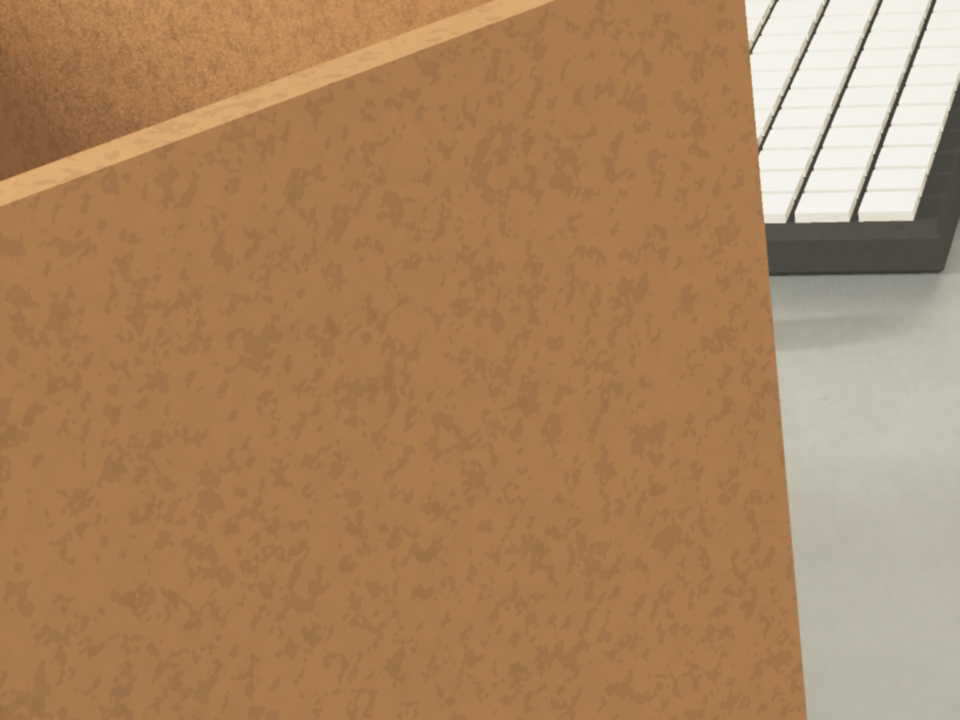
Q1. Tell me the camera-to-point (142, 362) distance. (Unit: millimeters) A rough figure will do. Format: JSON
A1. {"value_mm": 497}

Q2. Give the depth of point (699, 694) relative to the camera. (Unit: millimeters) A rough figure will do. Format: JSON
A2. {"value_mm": 596}

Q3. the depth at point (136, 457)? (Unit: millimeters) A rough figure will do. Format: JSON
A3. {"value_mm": 501}

